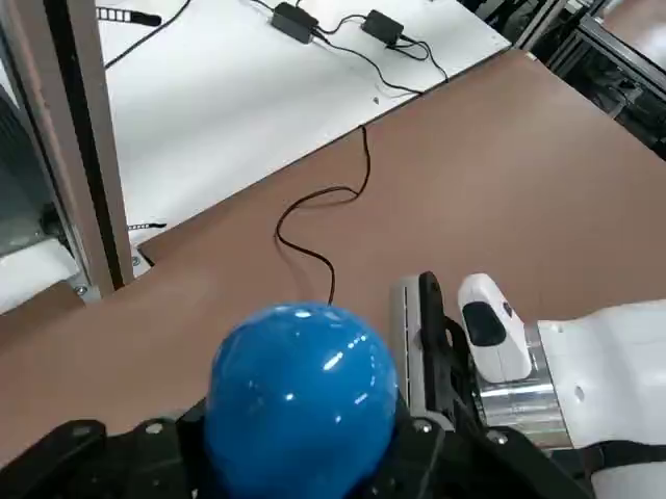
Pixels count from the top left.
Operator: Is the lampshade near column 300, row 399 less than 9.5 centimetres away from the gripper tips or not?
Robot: Yes.
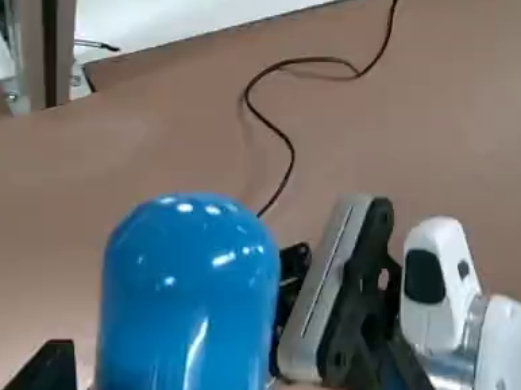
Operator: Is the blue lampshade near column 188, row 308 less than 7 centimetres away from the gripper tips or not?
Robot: Yes.
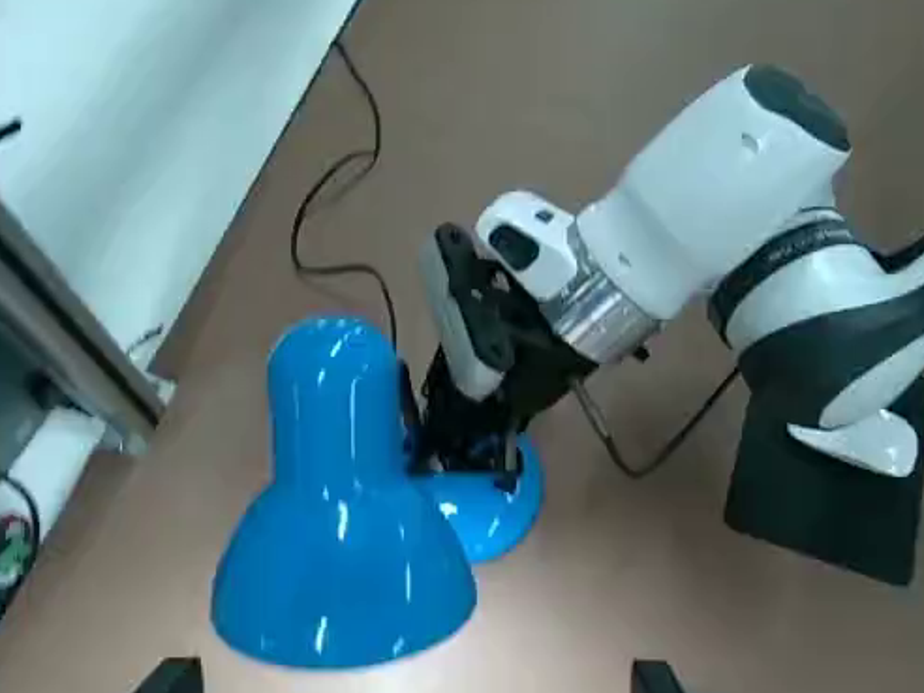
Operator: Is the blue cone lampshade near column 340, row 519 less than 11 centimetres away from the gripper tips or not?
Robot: No.
